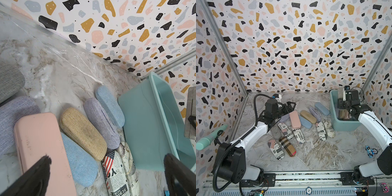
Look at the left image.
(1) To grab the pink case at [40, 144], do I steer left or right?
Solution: My answer: left.
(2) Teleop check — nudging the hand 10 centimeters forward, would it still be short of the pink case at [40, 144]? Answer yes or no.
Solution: no
